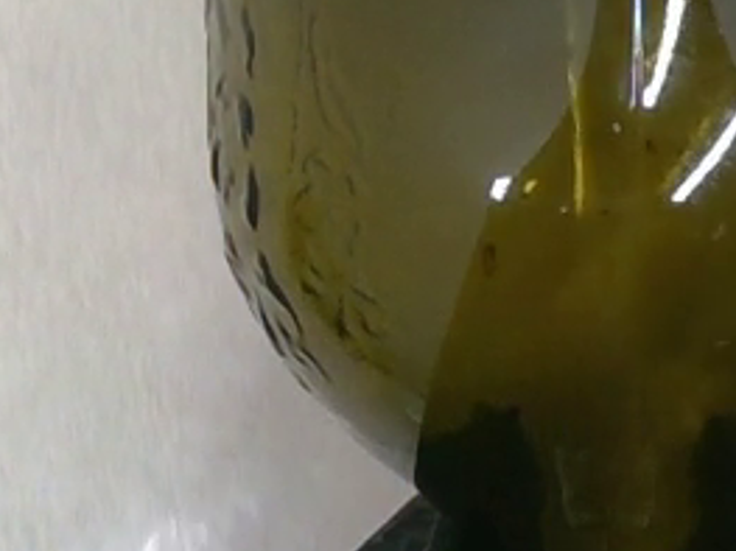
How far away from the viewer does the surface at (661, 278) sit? I'd say 8.9 cm.
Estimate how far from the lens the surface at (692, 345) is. About 9.1 cm.
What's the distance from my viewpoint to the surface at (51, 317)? 19.5 cm or so.
